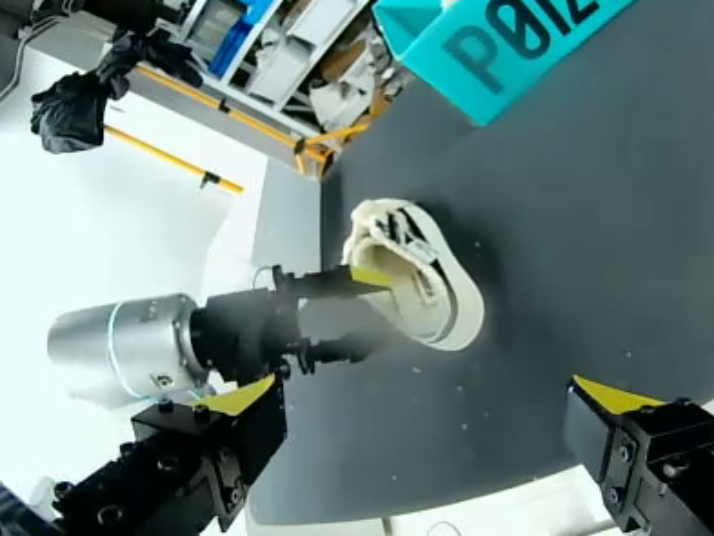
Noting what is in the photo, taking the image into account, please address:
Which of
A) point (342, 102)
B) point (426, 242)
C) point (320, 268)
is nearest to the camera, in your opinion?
point (426, 242)

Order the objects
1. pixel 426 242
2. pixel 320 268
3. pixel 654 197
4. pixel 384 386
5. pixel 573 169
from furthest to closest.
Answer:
1. pixel 320 268
2. pixel 384 386
3. pixel 426 242
4. pixel 573 169
5. pixel 654 197

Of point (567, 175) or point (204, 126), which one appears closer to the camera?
point (567, 175)

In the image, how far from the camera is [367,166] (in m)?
0.698

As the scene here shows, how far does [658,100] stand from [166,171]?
2.261 m

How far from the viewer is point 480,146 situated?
463 millimetres

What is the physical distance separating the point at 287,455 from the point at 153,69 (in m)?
2.208

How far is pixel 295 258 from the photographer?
696 millimetres

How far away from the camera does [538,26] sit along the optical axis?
34.5cm

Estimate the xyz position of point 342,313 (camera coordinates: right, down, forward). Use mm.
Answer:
(-24, 72, 610)

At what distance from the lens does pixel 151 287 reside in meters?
1.701

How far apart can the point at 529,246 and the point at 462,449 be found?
8.60 inches

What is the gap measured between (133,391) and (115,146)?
82.24 inches

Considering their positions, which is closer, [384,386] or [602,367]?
[602,367]

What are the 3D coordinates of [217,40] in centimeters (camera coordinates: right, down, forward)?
(-111.8, -163.4, 236.5)

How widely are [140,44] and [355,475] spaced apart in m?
2.336

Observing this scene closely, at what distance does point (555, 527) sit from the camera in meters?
0.802

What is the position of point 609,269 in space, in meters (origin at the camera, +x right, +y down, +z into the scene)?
(0.212, 0.003, 0.275)

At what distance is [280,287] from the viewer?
1.158 ft

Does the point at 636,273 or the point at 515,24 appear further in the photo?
the point at 515,24

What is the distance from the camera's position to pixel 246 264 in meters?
0.641

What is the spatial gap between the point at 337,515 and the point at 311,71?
271.8 cm

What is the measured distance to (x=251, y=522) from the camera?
1044 mm
